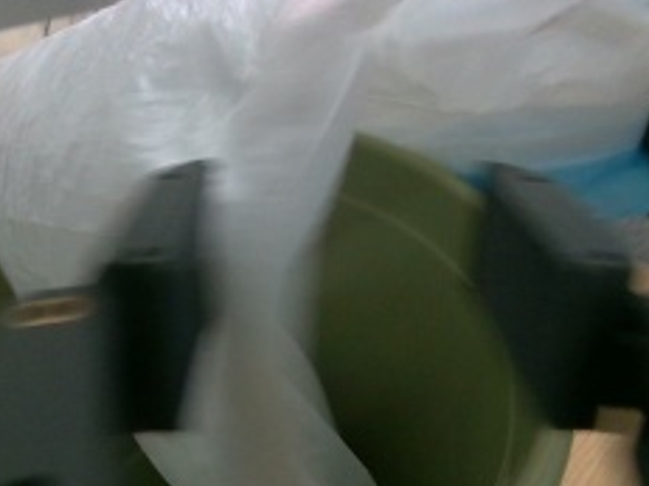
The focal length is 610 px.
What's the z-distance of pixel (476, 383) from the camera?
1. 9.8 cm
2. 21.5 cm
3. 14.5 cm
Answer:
2. 21.5 cm
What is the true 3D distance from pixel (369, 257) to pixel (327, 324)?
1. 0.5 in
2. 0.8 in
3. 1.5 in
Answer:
3. 1.5 in
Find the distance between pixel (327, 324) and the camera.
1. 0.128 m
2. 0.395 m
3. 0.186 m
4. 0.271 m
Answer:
4. 0.271 m
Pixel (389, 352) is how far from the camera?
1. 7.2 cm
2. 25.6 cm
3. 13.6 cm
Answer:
2. 25.6 cm
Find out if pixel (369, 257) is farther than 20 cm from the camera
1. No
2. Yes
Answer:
2. Yes
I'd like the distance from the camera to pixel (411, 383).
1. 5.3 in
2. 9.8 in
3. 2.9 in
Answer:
2. 9.8 in
